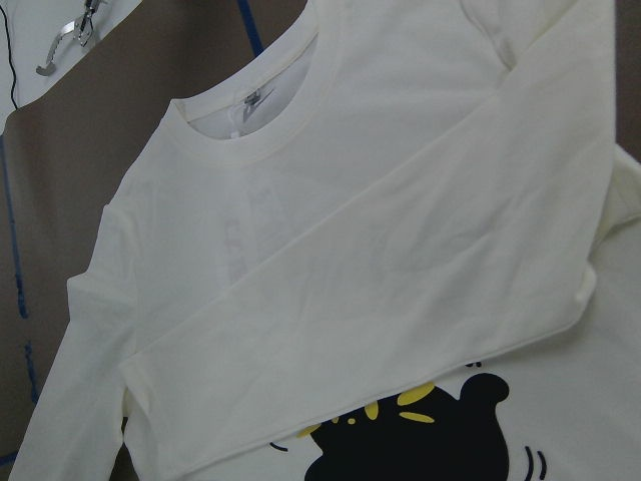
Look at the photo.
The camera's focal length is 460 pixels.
> which one is more distant point (287, 403) or point (60, 319)
point (60, 319)
> distance from camera to point (520, 347) (millimeters)? Leave out the unit.
283
> What distance separates point (387, 123) from the camera (millimeters)? Leave out the unit.
346
> camera to point (318, 330) longer than camera to point (571, 229)? Return a boolean.
true
> What is the depth value of point (10, 230) (millimeters)? Leave out the unit.
582
